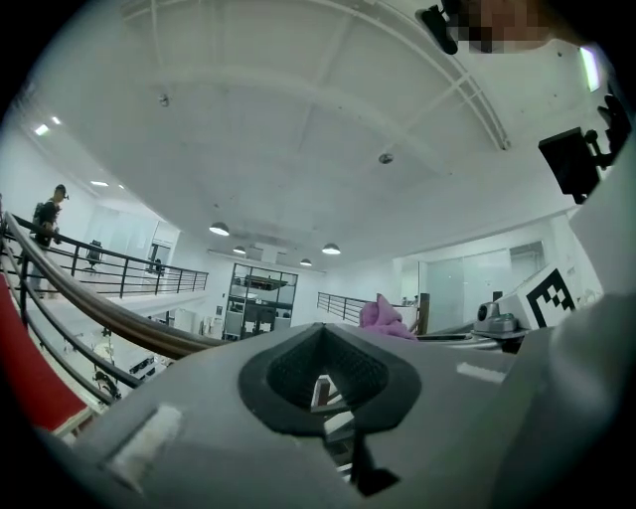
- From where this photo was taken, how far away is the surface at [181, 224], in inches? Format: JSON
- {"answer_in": 141.6}
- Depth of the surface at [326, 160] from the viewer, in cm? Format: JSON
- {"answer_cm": 282.2}
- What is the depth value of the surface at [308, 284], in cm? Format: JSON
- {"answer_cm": 827.6}
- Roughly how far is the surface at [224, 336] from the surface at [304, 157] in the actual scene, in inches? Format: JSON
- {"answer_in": 340.2}
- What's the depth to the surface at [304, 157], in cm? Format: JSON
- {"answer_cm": 279.9}
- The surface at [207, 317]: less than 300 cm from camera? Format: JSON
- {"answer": false}
